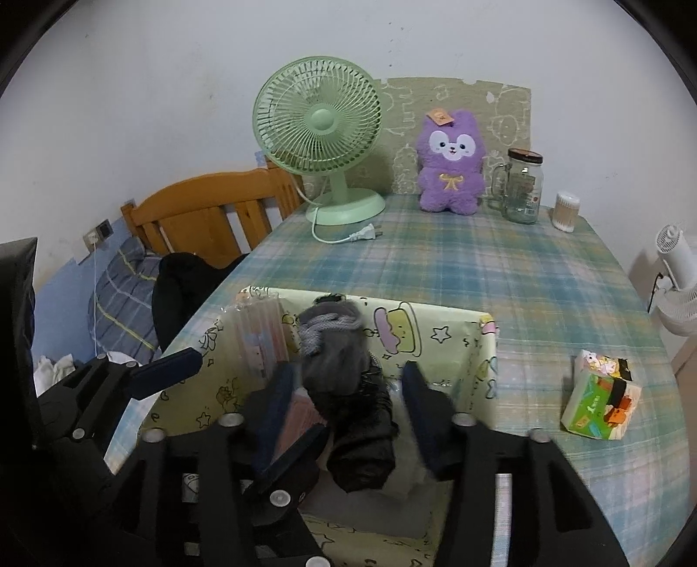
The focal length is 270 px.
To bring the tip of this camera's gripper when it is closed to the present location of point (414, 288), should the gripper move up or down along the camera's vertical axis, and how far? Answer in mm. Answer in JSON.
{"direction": "up", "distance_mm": 52}

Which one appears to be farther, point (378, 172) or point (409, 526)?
point (378, 172)

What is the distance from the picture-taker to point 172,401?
0.147 meters

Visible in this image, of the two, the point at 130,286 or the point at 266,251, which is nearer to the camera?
the point at 266,251

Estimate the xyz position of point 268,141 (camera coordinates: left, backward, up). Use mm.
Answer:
(128, -374, 262)

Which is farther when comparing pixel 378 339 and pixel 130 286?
pixel 130 286

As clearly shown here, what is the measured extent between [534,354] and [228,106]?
84.3 cm

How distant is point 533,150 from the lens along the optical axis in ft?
1.370

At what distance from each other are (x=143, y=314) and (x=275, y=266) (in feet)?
2.074

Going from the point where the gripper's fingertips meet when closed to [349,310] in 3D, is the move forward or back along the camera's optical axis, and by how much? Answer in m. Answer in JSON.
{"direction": "forward", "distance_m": 0.043}

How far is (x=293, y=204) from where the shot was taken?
66.4 centimetres

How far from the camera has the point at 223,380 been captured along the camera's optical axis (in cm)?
19.0

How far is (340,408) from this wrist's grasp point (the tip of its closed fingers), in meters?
0.035

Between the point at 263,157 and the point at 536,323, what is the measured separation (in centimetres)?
70.9

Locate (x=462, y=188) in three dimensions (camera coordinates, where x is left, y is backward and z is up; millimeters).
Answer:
(-223, -448, 214)

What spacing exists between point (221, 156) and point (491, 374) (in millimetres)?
834

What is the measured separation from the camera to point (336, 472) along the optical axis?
12.4 centimetres

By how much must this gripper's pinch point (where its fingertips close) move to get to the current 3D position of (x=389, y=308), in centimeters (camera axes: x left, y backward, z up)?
(-2.8, -5.0, 3.2)

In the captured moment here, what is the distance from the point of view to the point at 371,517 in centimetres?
14.7

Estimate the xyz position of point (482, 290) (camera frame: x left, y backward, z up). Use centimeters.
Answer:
(-17.5, -31.5, 1.3)

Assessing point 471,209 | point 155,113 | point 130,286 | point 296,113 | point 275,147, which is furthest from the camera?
point 130,286

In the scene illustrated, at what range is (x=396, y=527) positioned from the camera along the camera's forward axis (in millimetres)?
138

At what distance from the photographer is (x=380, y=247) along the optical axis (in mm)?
425

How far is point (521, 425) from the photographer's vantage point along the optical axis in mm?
181

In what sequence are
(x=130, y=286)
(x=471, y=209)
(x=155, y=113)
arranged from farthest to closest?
(x=130, y=286), (x=155, y=113), (x=471, y=209)

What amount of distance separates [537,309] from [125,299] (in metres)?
1.148

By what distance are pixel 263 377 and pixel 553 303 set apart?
0.353m
